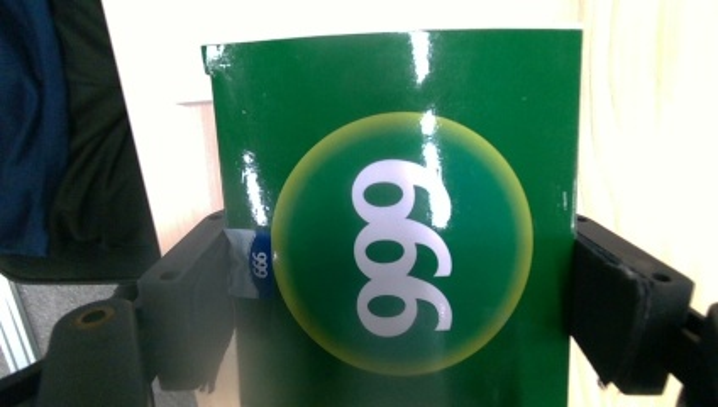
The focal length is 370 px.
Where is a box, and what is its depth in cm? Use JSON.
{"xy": [398, 128], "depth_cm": 7.3}
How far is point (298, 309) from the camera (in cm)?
8.1
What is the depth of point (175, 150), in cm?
28.6
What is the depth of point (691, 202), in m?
0.291
